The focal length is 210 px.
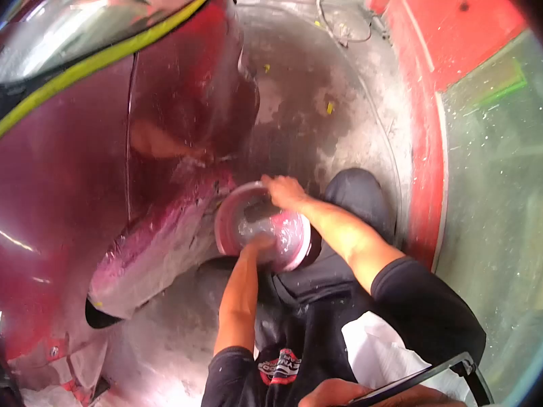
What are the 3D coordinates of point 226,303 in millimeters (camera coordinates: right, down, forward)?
(-94, 209, 394)

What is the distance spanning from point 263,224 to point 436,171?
0.611 m

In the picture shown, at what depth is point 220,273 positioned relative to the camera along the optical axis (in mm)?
514

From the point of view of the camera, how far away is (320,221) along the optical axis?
0.407m

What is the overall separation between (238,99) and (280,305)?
0.517m

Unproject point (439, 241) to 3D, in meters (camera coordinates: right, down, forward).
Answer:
(0.510, 0.112, 0.471)

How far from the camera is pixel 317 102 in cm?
78.5

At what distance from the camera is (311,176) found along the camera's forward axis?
2.517 feet

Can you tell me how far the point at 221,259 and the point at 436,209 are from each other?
2.255 feet

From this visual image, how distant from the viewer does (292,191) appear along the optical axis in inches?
20.46

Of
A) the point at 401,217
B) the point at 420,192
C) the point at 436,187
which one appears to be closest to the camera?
the point at 436,187

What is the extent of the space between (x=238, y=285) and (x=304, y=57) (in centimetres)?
97.0

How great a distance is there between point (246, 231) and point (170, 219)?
30.7 centimetres

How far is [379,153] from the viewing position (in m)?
0.736

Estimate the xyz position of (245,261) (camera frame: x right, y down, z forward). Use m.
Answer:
(-0.065, 0.146, 0.505)

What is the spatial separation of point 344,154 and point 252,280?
0.574m

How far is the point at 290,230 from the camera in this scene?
637 millimetres

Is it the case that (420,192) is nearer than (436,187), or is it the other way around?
(436,187)

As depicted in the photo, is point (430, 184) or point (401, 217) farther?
point (401, 217)

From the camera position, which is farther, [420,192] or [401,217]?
[401,217]

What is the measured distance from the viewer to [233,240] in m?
0.663

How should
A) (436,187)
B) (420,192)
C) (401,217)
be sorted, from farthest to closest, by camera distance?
1. (401,217)
2. (420,192)
3. (436,187)

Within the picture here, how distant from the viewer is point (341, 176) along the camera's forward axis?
46.6cm
